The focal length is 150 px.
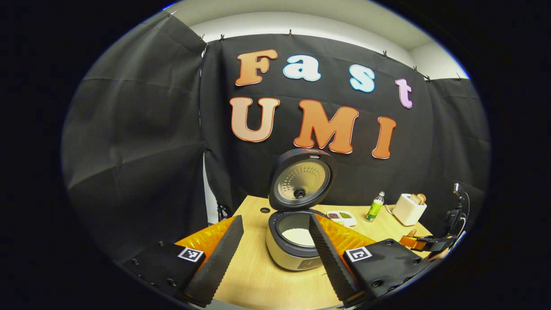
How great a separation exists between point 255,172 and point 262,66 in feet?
2.667

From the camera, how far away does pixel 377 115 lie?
703 millimetres

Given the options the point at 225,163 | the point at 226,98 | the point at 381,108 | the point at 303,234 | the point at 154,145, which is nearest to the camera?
the point at 303,234

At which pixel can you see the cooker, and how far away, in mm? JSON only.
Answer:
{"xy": [296, 237], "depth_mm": 443}

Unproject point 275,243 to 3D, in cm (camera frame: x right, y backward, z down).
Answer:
(0.0, -33.8, 28.6)

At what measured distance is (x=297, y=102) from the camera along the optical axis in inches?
30.70

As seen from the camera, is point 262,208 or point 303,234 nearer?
point 303,234

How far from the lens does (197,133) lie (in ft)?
2.861

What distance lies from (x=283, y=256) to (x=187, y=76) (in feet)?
3.746

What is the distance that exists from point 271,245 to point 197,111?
979 millimetres

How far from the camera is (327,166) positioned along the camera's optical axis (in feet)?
1.453

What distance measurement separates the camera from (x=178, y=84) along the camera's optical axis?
624mm

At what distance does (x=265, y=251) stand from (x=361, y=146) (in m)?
0.798

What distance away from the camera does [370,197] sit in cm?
79.8

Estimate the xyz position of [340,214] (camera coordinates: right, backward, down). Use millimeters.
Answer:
(375, -700, 386)

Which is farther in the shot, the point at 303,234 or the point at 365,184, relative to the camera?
the point at 365,184

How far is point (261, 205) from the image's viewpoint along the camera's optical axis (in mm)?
797

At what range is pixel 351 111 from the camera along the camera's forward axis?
0.727 m
